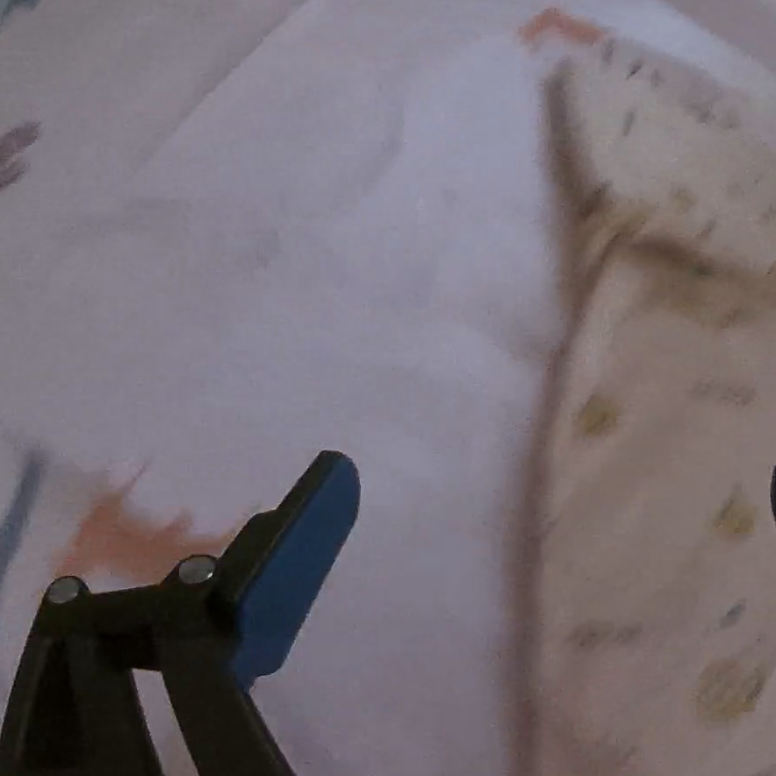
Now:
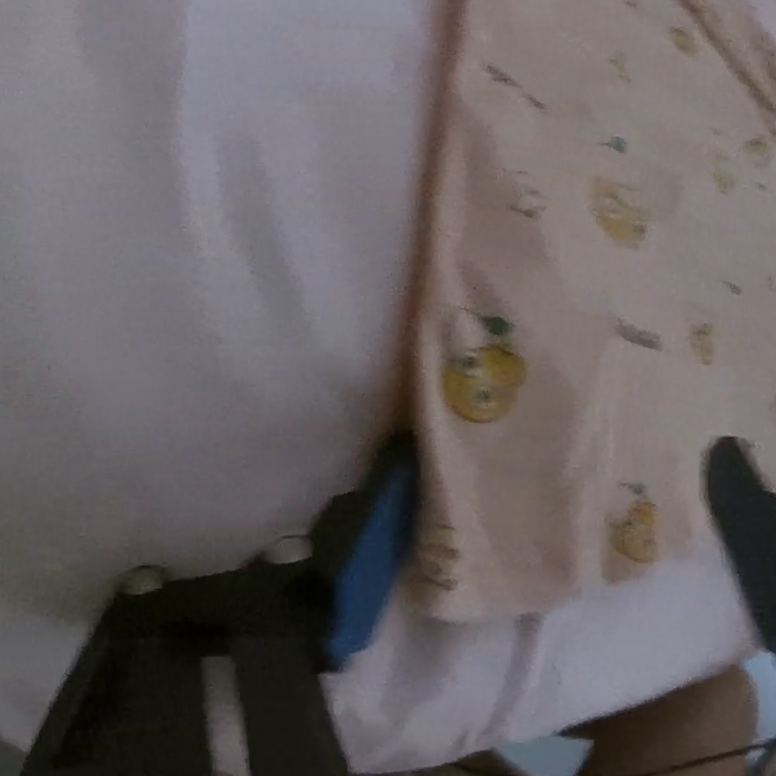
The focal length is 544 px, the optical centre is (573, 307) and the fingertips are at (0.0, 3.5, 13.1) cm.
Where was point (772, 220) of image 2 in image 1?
out of view
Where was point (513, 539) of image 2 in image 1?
out of view
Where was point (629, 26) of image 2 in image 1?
[746, 439]
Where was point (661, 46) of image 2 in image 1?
out of view
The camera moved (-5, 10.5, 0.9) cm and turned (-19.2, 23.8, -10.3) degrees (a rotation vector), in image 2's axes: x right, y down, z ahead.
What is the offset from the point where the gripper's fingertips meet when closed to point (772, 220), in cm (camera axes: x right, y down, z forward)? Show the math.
In image 1: out of view, so can't triangulate
Estimated depth ≈ 32.3 cm
Right of the camera ≈ 12.5 cm
Down from the camera ≈ -5.5 cm
From the fingertips = (right, down, depth) − fingertips = (12.5, -5.5, 32.3) − (0.0, 3.5, 13.1) = (12.5, -9.0, 19.2) cm
Between the fingers? no
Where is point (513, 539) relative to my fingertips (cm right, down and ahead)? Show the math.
In image 1: out of view, so can't triangulate
Estimated depth ≈ 11.3 cm
Right of the camera ≈ -1.3 cm
Down from the camera ≈ 5.2 cm
From the fingertips = (right, down, depth) − fingertips = (-1.3, 5.2, 11.3) − (0.0, 3.5, 13.1) = (-1.3, 1.7, -1.8) cm
Between the fingers? maybe
